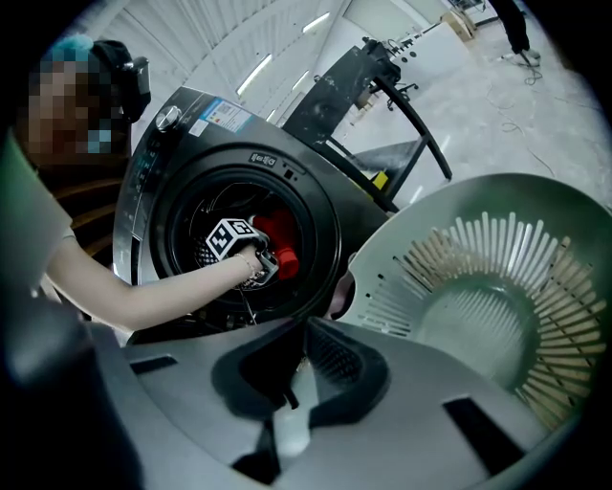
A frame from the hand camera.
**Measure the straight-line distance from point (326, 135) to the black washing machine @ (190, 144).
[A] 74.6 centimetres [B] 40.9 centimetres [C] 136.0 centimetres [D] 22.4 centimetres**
[B] 40.9 centimetres

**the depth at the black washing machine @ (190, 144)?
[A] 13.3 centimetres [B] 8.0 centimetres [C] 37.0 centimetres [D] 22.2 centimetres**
[D] 22.2 centimetres

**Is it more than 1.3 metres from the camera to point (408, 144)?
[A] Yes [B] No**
[B] No

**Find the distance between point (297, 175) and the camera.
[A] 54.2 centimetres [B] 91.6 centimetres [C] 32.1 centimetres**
[C] 32.1 centimetres

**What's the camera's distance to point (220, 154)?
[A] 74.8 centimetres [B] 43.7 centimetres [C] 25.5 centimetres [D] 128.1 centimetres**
[C] 25.5 centimetres

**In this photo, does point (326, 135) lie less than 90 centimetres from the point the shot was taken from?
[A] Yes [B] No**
[A] Yes

